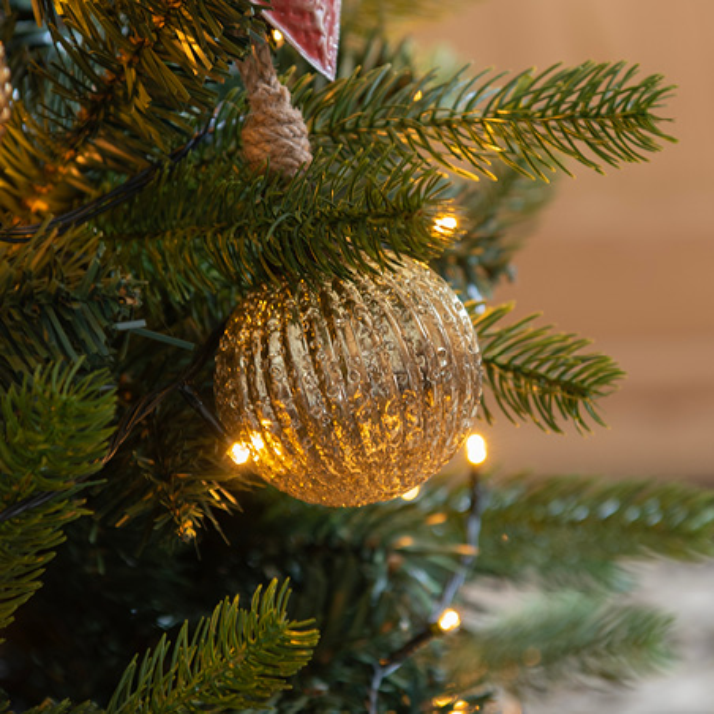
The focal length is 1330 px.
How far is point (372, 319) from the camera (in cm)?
40.0
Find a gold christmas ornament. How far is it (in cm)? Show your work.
Pixel: (351, 383)
Endpoints: (218, 408), (477, 360)
Apparent span = sqrt((477 - 218)**2 + (408 - 360)**2) = 263 px
Actual span ~ 8.0 cm
Distance from the camera = focal length * actual span / apparent span = 1330 * 8.0 / 263 = 40.5 cm
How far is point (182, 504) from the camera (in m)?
0.408
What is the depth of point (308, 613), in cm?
50.3
